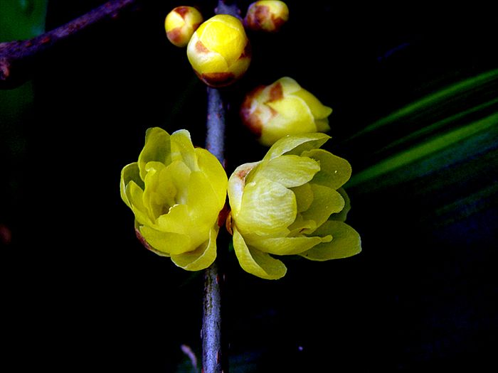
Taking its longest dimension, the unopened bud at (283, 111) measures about 18 millimeters.
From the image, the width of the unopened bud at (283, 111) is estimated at 12 millimeters.
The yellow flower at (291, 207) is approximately 26 millimeters in width.
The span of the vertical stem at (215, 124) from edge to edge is 4 millimeters.
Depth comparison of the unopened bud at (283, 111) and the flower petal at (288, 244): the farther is the unopened bud.
